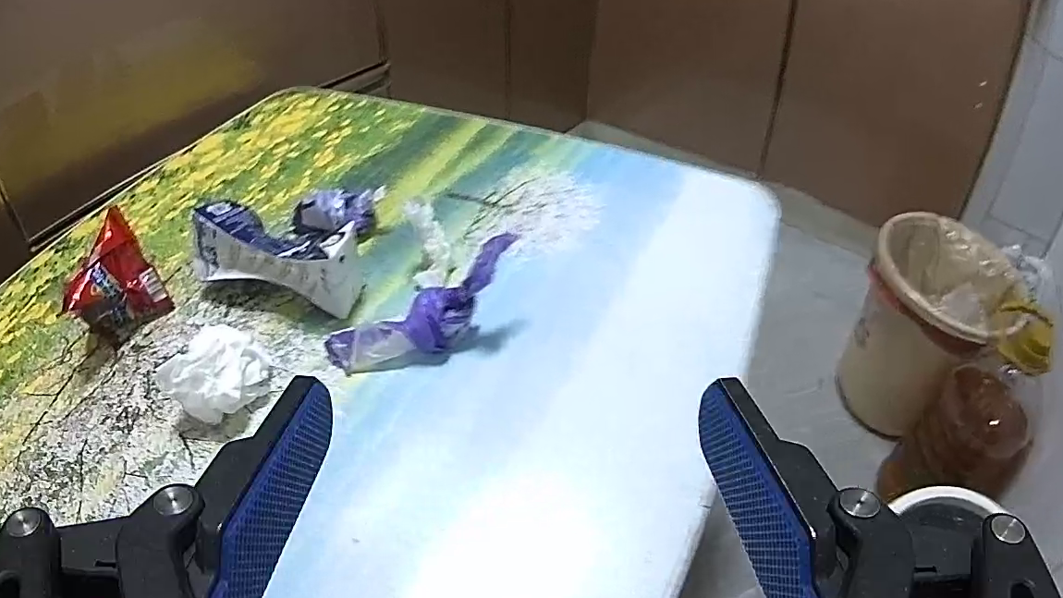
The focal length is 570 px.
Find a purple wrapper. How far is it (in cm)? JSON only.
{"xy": [439, 316], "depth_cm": 32.0}
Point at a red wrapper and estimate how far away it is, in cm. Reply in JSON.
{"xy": [116, 291], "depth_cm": 31.7}
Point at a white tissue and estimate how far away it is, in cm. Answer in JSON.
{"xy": [218, 374], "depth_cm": 27.9}
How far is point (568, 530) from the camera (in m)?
0.241
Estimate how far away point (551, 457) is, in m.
0.274
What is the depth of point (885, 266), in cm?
65.8
